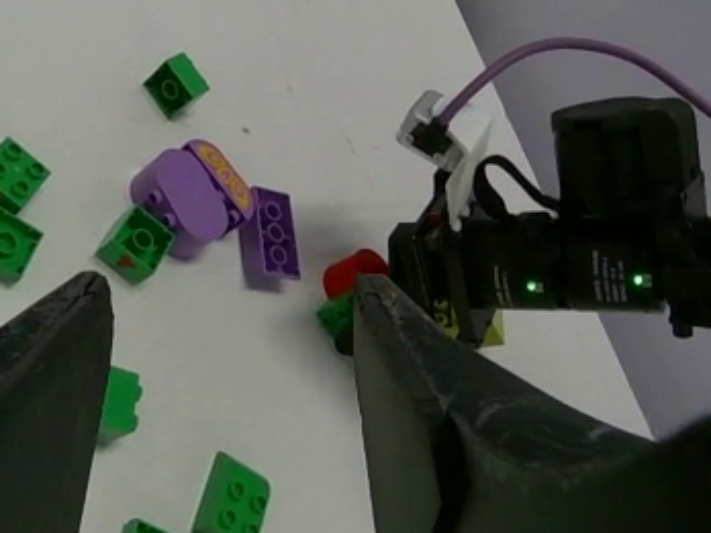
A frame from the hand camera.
Would a straight-line move of 20 cm from the gripper's fingertips be too short to reach the purple brick at pixel (176, 190)? (Y/N)
Y

Is the green lego at pixel (235, 499) out of reach for the gripper fingertips if they can only go 20 cm in a straight line? (Y/N)
Y

